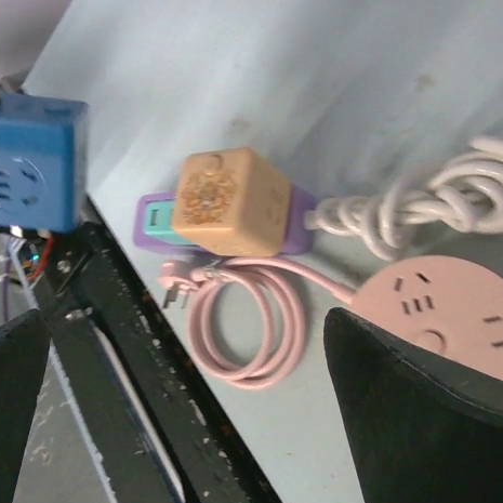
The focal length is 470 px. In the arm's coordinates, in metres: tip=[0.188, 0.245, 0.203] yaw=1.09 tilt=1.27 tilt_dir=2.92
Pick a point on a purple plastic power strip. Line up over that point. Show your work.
Purple plastic power strip: at (299, 237)
Spot straight below the gripper: (386, 354)
Gap right in the picture ≈ -0.043 m
Gap up in the picture ≈ 0.083 m
Picture right, in the arm's axes = (cos(yaw), sin(yaw)) = (cos(1.09), sin(1.09)) = (0.462, 0.887)
Picture up, in the arm's axes = (-sin(yaw), cos(yaw)) = (-0.887, 0.462)
Move = gap right × picture right + gap up × picture up = -0.043 × (0.462, 0.887) + 0.083 × (-0.887, 0.462) = (-0.093, 0.000) m
Goal = tip + move = (0.188, 0.245) + (-0.093, 0.000) = (0.095, 0.245) m
Distance to move = √((-0.093)² + 0.000²) = 0.093 m
Lined up before moving (within 0.02 m)? 0.093 ≥ 0.02, so no
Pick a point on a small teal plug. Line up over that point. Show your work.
Small teal plug: at (158, 210)
Spot straight below the gripper: (386, 354)
Gap right in the picture ≈ -0.123 m
Gap up in the picture ≈ 0.107 m
Picture right, in the arm's axes = (cos(yaw), sin(yaw)) = (cos(1.09), sin(1.09)) = (0.462, 0.887)
Picture up, in the arm's axes = (-sin(yaw), cos(yaw)) = (-0.887, 0.462)
Move = gap right × picture right + gap up × picture up = -0.123 × (0.462, 0.887) + 0.107 × (-0.887, 0.462) = (-0.152, -0.060) m
Goal = tip + move = (0.188, 0.245) + (-0.152, -0.060) = (0.036, 0.185) m
Distance to move = √((-0.152)² + (-0.060)²) = 0.163 m
Lined up before moving (within 0.02 m)? 0.163 ≥ 0.02, so no
